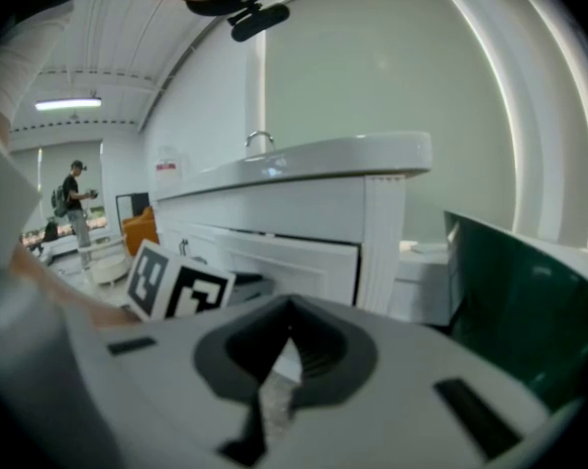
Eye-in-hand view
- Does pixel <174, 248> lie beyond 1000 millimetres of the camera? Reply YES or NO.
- NO
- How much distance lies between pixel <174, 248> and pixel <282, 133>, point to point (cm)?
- ~91.7 centimetres
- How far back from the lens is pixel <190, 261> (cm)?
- ~10.4 centimetres
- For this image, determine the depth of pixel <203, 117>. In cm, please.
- ~97.8 centimetres
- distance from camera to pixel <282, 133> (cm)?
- ~87.0 centimetres
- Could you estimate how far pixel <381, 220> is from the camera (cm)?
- ~18.6 centimetres
